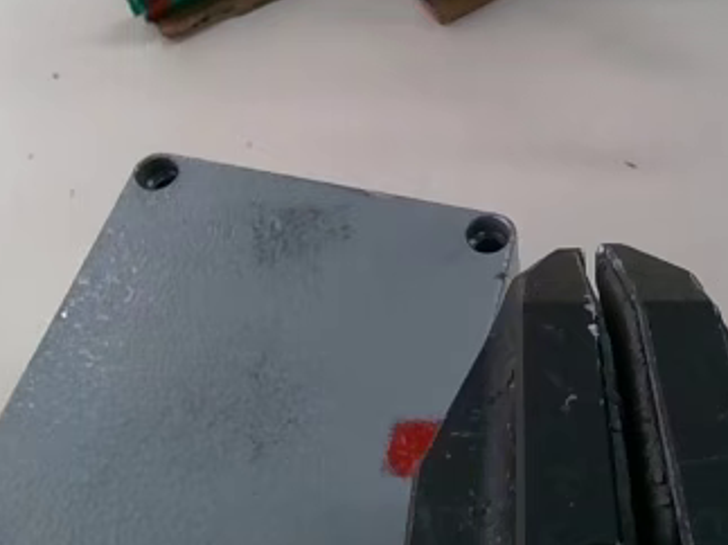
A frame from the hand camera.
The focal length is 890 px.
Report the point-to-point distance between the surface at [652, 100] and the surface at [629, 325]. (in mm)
roughly 168mm
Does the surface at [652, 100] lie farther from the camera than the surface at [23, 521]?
yes
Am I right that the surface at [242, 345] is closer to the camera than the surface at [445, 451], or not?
no
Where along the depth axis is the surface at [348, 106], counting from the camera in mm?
roughly 240mm
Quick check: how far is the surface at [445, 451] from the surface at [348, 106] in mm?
roughly 182mm
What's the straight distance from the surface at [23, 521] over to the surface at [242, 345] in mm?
roughly 37mm
